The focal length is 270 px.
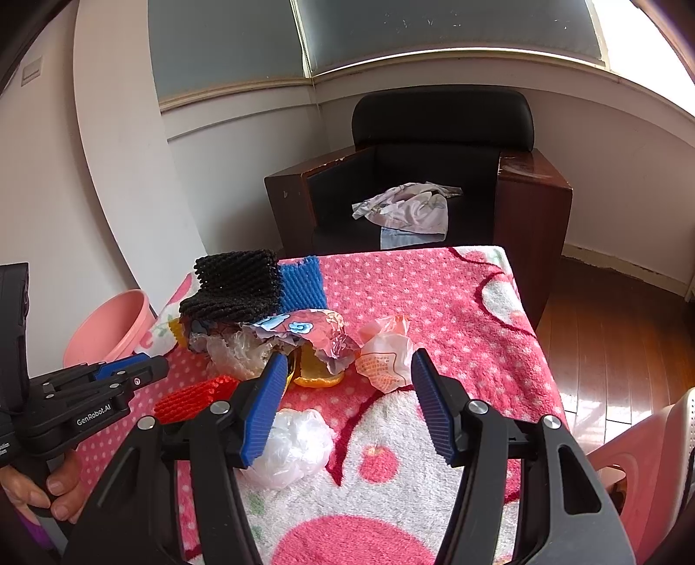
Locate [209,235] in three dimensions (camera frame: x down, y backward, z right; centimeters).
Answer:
(-22.7, -107.0, -62.9)

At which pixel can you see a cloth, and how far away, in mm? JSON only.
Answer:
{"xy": [408, 209], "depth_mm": 779}

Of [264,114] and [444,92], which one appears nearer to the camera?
[444,92]

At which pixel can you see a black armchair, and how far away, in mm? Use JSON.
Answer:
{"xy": [439, 131], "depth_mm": 924}

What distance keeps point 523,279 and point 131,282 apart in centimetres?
121.2

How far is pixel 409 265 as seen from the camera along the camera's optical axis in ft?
1.134

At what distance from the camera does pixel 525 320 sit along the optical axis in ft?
0.765

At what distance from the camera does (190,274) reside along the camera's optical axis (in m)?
0.437

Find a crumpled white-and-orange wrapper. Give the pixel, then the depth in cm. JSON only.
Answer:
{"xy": [385, 359], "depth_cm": 19.7}

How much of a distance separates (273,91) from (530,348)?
1451 mm

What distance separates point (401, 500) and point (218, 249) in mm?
1224

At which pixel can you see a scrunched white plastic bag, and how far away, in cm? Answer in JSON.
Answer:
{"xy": [298, 448], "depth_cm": 13.7}

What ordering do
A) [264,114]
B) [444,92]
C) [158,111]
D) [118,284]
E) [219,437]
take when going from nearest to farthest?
1. [219,437]
2. [158,111]
3. [118,284]
4. [444,92]
5. [264,114]

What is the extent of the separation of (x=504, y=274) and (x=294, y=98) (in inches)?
55.93

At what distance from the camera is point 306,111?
1.293 metres

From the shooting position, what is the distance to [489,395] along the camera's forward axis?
18.7cm

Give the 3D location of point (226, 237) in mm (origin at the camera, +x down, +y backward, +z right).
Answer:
(-225, -1146, -576)

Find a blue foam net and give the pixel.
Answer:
[302,283]

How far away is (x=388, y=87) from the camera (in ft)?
3.463

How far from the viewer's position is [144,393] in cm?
23.3

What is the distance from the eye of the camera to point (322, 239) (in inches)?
32.52

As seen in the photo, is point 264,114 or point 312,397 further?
point 264,114
